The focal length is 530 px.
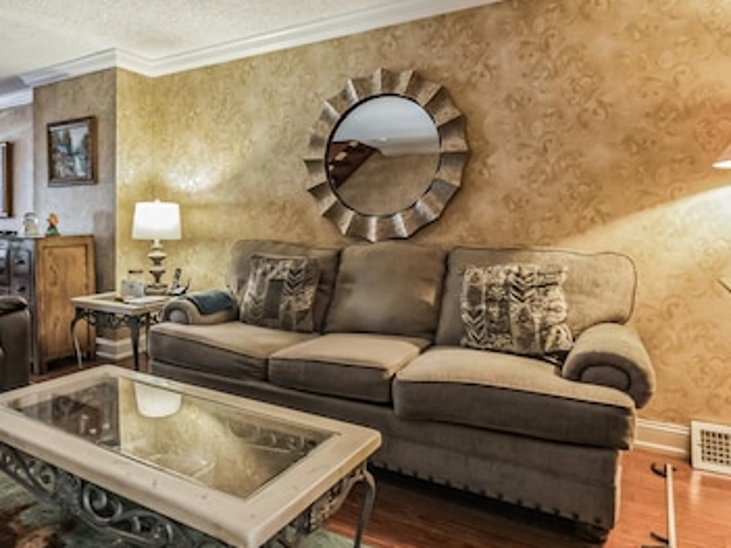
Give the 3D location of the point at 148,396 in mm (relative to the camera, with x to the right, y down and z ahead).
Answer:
(-854, 475, 2012)

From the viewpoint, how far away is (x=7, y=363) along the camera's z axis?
2.47 metres

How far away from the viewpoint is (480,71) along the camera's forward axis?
9.94 ft

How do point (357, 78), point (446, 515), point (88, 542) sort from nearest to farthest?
point (88, 542) < point (446, 515) < point (357, 78)

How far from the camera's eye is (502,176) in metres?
3.05

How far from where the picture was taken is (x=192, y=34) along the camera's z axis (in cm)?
335

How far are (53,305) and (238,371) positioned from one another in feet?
6.29

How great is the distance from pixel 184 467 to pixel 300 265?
1.64 m

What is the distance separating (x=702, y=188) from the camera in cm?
272

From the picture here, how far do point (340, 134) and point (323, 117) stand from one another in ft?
0.53

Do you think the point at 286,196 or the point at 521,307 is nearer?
the point at 521,307

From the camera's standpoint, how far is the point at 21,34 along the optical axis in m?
3.15

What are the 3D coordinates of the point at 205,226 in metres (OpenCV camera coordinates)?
(-1.24, -0.37, 3.89)

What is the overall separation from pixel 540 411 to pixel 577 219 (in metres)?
1.23

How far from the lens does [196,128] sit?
3833 mm

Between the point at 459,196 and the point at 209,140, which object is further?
the point at 209,140

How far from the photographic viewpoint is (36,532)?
5.65 feet

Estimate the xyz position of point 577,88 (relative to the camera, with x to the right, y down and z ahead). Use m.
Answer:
(1.03, -0.95, 2.85)

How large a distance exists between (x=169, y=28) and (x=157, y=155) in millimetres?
1145

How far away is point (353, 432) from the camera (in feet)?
5.60

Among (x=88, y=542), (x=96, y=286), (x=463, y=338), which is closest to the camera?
(x=88, y=542)

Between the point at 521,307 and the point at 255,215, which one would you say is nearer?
the point at 521,307

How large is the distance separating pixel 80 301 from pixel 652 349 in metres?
3.30
